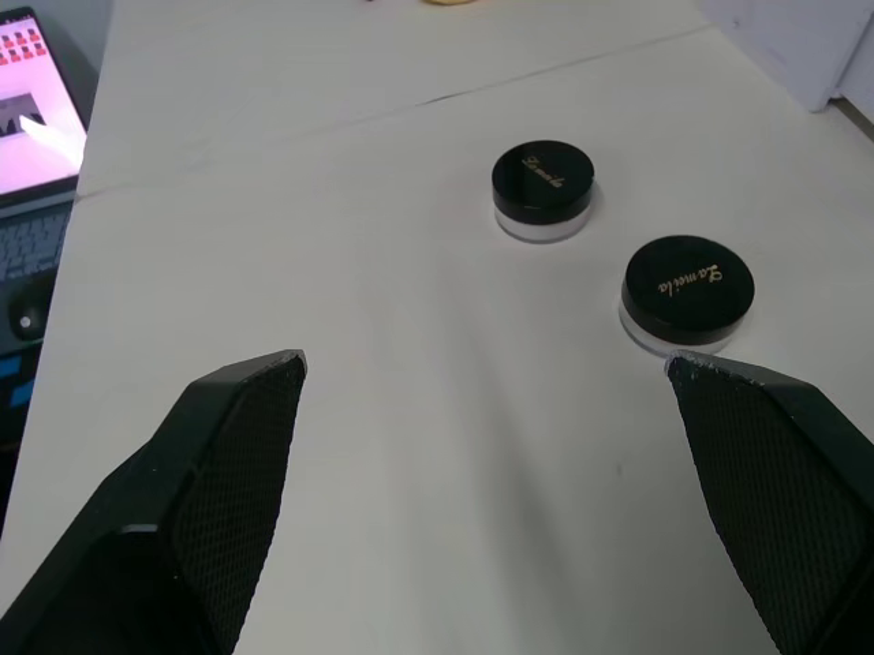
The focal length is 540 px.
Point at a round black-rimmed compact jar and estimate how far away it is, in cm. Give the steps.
Location: (544, 178)
Edge pixels: (493, 191), (591, 191)
Size in pixels = 591 - 493 = 98 px
True size ≈ 5.0 cm
Distance from the camera = focal length · true size / size in pixels = 540 · 5.0 / 98 = 27.6 cm
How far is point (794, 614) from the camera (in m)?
0.065
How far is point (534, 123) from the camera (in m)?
0.348
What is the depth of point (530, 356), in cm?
25.1
